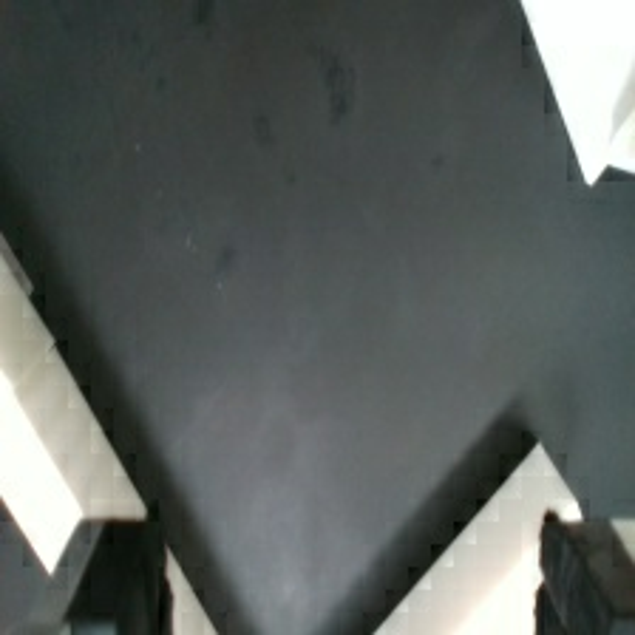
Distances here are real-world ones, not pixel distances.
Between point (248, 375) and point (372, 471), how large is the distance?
2.45 inches

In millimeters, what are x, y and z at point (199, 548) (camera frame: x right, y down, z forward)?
(-57, 62, 208)

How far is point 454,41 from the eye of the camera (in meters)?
0.177

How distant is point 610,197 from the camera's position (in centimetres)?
19.0

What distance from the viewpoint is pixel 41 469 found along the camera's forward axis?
0.165 meters

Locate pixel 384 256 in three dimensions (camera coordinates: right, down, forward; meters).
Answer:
(0.026, -0.013, 0.190)

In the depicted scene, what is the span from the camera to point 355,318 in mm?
193

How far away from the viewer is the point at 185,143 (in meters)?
0.178

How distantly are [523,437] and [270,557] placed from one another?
0.121m

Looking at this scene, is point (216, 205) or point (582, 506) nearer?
point (216, 205)

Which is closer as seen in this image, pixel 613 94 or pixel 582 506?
pixel 613 94

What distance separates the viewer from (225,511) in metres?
0.206

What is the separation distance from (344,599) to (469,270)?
0.345 feet

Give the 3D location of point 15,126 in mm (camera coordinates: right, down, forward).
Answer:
(-119, -41, 174)

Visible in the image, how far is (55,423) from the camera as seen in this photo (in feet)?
0.565

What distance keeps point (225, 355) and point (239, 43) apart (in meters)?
0.072

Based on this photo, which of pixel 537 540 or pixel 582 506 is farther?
pixel 582 506

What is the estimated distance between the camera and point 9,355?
0.164 metres

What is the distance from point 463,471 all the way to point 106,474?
157 mm

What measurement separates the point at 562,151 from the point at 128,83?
0.574 ft

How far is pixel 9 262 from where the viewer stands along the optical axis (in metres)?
0.179
